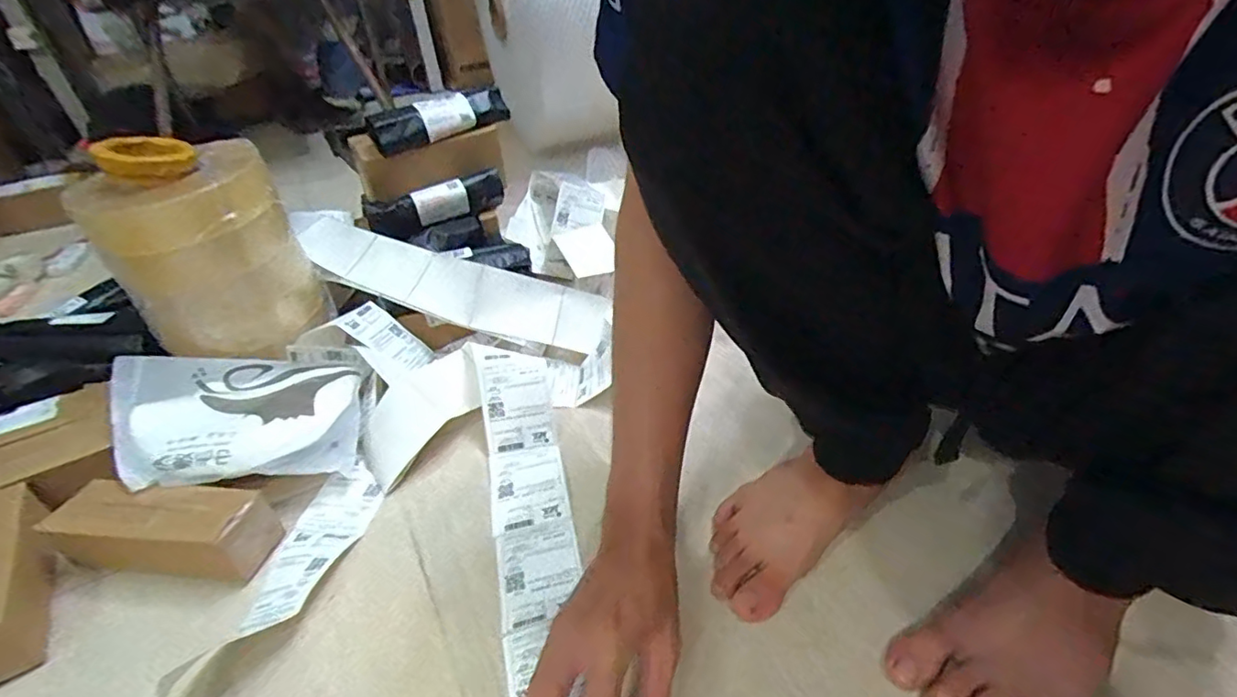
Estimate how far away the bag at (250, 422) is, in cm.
63.7
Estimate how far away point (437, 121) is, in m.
0.85
